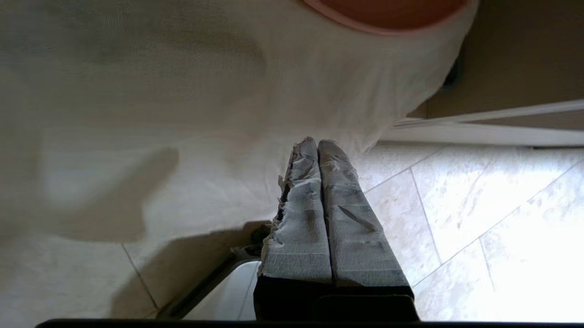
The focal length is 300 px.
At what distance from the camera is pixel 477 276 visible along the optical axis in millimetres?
1003

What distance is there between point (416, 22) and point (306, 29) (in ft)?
0.25

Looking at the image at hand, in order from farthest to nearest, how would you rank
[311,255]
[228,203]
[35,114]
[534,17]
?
[228,203]
[534,17]
[35,114]
[311,255]

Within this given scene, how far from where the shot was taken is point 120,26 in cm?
16.7

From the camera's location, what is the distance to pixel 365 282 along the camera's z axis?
0.07 m

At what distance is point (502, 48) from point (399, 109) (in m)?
0.09

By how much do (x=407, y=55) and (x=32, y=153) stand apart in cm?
27.4

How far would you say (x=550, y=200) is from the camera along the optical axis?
1.13 meters

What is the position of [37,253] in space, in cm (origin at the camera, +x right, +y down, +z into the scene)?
(-47.7, 16.0, 53.9)

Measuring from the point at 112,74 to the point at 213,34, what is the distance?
6.5cm

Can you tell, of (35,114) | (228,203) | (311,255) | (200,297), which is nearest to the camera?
(311,255)

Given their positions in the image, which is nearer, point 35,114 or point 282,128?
point 35,114

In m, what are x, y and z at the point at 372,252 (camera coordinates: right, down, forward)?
(0.021, 0.022, 0.078)

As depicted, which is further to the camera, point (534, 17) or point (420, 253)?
point (420, 253)

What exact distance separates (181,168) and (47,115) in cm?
9.6

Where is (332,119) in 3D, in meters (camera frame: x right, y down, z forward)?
(0.034, -0.043, 0.259)

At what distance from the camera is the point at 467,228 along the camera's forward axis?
0.97 meters

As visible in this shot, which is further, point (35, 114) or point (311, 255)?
point (35, 114)

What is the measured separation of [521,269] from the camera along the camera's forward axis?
3.553ft

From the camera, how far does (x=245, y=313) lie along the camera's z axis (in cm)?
43.2

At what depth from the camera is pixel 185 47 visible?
18.3 cm

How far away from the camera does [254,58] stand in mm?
200

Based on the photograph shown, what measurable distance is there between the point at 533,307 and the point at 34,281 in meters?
1.55
